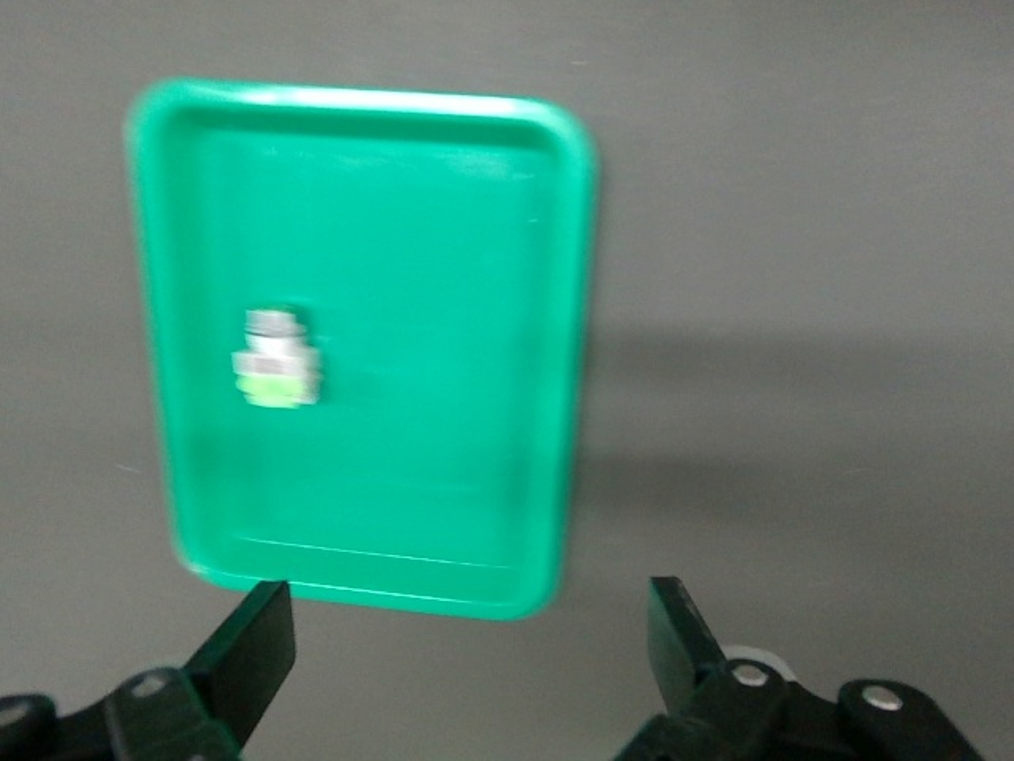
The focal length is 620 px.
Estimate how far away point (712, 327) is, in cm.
37.9
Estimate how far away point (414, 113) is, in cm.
33.2
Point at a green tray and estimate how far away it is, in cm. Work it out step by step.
Location: (414, 225)
Edges: (335, 601), (364, 91)
Span in the image = √((364 - 335)² + (601 - 91)²) = 511 px
Real span ≈ 33.0 cm
Distance = focal length · real span / span in the image = 620 · 33.0 / 511 = 40.0 cm
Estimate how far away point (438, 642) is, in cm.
47.0
